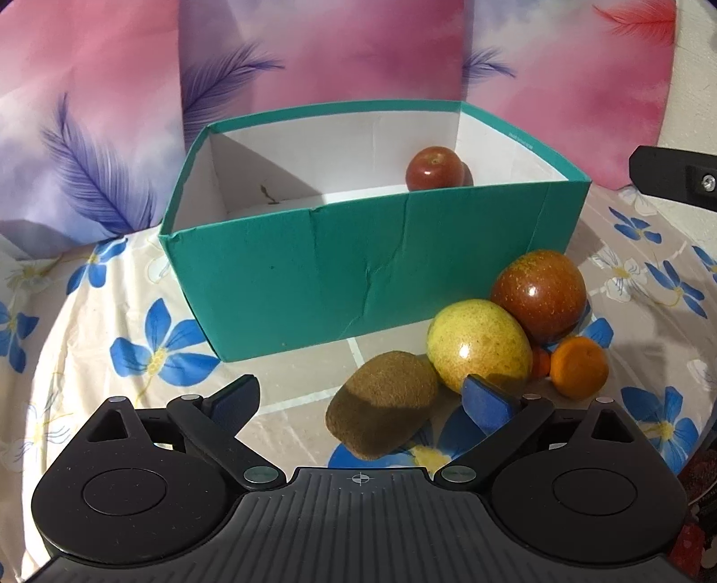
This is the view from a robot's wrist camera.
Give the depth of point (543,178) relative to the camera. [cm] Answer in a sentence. The range from the camera to point (543,178) is 25.2 cm.
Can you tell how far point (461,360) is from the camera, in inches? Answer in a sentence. The distance from the camera to point (461,360) is 6.9 in.
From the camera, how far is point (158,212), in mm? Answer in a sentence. Seen from the camera, point (158,212) lies at a depth of 339 mm.
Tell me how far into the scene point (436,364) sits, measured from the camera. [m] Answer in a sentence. Looking through the camera, point (436,364) is about 0.187 m away.
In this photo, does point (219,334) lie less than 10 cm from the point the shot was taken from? Nope.
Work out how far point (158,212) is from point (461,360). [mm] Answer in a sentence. A string stretched from point (158,212) to point (461,360) would measure 363 mm.
